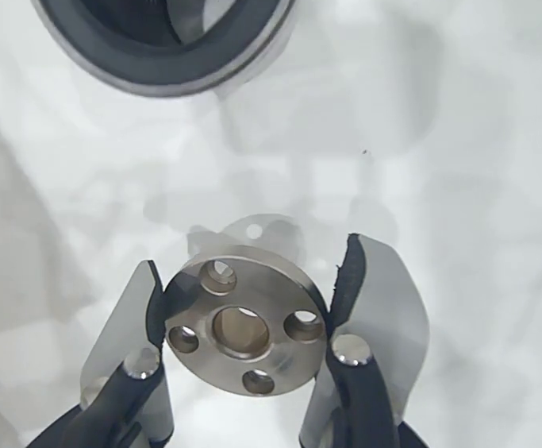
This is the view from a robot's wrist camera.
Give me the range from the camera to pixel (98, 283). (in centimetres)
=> 16.6 cm from the camera.
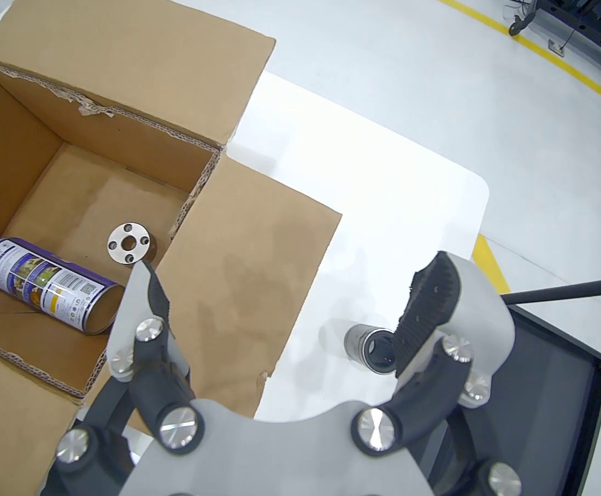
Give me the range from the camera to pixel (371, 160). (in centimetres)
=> 42.8 cm from the camera.
